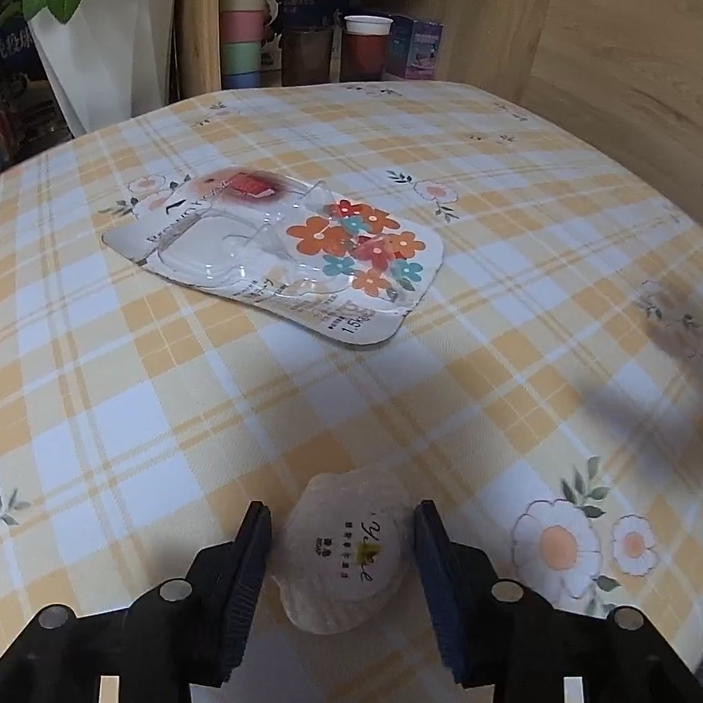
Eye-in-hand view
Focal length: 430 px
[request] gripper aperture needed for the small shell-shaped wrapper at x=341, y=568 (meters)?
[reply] I'd estimate 0.039 meters.
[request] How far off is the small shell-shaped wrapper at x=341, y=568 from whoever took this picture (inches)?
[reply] The small shell-shaped wrapper at x=341, y=568 sits about 4.3 inches away.
